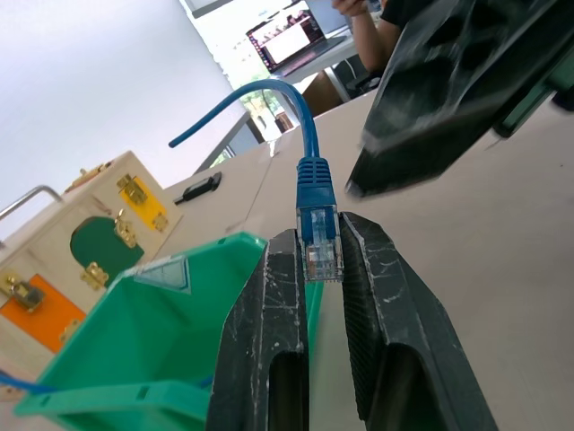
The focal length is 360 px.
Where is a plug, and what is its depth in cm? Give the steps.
Position in the image: (317, 217)
Edges: (297, 221), (337, 217)
Size in pixels = sqrt((337 - 297)^2 + (221 - 217)^2) = 40 px
Actual size ≈ 1.1 cm
Distance from the camera = focal length * actual size / size in pixels = 360 * 1.1 / 40 = 9.9 cm
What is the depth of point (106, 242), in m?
0.49
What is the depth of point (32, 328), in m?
0.38
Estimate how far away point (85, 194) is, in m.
0.49
